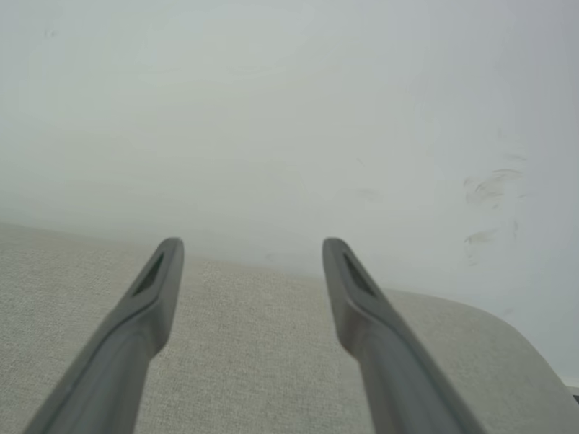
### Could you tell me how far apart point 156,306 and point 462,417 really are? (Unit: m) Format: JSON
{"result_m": 0.063}

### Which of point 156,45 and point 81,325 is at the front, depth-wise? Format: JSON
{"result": "point 81,325"}

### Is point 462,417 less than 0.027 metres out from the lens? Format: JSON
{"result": false}

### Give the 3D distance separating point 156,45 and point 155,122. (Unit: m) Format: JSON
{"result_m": 0.116}

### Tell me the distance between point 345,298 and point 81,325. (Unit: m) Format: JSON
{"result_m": 0.315}

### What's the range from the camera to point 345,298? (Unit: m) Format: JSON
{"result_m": 0.086}

